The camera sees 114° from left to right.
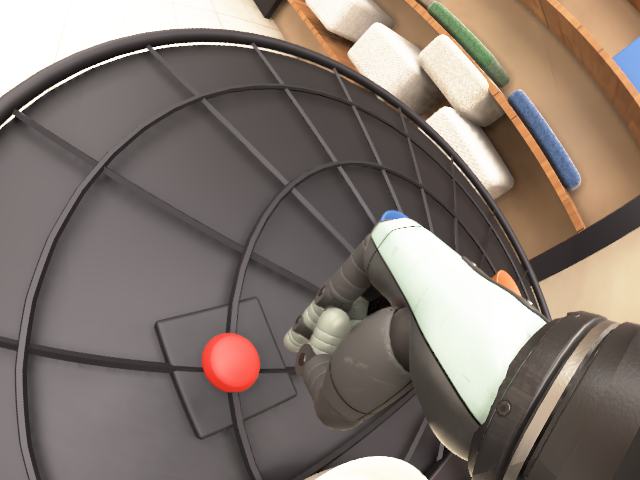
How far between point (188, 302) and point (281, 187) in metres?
0.192

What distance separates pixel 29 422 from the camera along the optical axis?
0.413 feet

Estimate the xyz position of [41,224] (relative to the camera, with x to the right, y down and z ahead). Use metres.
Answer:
(-0.236, -0.013, 0.200)

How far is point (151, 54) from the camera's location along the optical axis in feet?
1.194

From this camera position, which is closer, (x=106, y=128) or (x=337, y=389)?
(x=337, y=389)

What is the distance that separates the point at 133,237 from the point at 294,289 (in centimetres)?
17.0

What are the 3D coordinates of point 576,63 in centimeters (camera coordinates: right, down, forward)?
(127.1, -87.4, 105.9)

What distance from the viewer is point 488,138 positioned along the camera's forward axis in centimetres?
150.1

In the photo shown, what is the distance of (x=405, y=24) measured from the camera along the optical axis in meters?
1.716

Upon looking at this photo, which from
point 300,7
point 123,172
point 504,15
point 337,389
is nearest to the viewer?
point 337,389

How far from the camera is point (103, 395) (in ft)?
0.590

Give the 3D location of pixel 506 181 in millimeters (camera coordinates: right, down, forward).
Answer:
(868, -272, 1307)

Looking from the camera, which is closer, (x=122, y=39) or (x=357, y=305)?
(x=357, y=305)

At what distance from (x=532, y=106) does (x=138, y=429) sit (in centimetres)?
149.8

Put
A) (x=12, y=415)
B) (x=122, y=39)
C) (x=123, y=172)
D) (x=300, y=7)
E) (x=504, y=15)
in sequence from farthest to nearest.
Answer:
(x=300, y=7) > (x=504, y=15) > (x=122, y=39) > (x=123, y=172) > (x=12, y=415)

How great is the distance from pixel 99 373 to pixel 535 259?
1.363m

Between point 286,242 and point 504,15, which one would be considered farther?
point 504,15

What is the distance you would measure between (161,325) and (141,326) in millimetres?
20

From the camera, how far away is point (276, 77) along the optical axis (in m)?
0.493

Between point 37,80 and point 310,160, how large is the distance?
0.376 meters

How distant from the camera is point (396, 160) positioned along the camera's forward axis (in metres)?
0.632

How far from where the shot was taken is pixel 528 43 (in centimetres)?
121.5

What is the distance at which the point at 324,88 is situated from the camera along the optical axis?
0.604m
